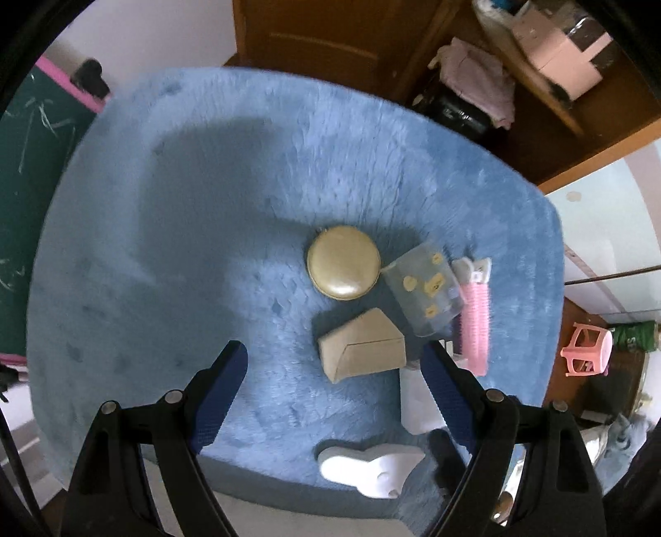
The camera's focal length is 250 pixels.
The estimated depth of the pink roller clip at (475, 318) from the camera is 18.6 cm.
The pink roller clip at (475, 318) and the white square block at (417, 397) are 8.1 cm apart.
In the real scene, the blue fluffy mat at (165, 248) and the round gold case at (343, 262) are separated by 14.5 cm, point to point.
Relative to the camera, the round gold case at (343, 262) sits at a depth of 18.0 cm.
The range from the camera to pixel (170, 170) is 18.3 cm.
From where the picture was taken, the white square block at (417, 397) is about 16.5 cm away.
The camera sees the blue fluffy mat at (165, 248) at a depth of 17.6 cm.
